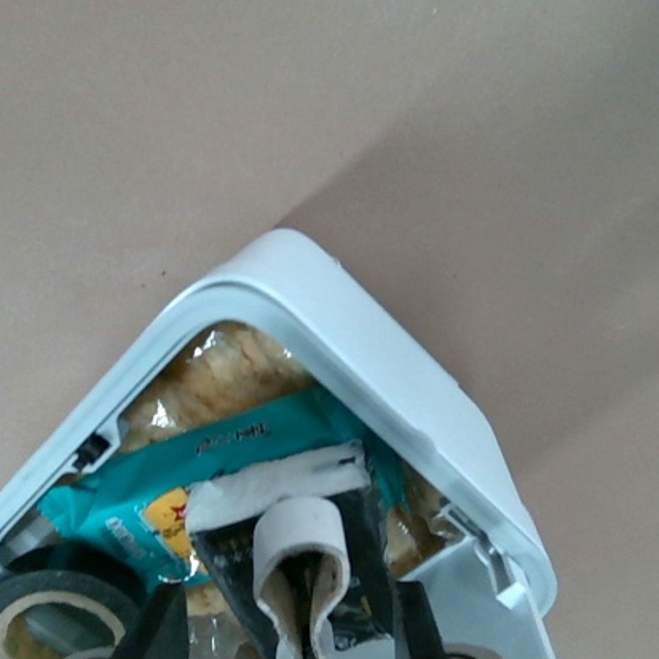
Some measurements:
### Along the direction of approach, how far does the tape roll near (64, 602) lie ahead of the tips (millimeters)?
37 mm ahead.

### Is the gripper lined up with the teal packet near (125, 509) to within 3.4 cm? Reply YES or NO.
NO

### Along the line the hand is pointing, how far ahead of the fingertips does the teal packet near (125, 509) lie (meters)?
0.038 m in the pointing direction.

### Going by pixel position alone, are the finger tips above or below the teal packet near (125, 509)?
The finger tips appear below the teal packet near (125, 509) in the picture.

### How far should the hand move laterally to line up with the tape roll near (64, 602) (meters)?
I'd say 0.076 m to the left.

